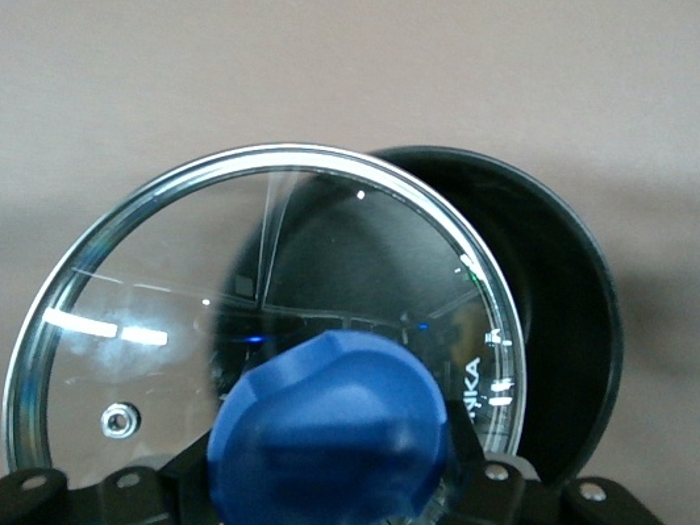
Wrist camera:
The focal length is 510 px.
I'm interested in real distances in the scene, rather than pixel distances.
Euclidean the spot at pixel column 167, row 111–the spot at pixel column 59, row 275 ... 5.1 in
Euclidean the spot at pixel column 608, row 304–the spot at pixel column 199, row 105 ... 9.1 in
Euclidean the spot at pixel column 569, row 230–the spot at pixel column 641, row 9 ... 6.3 in
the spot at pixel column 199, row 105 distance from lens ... 10.9 in
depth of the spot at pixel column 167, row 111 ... 10.9 in
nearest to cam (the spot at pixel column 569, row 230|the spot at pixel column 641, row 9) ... the spot at pixel column 569, row 230
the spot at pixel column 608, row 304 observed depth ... 9.0 in
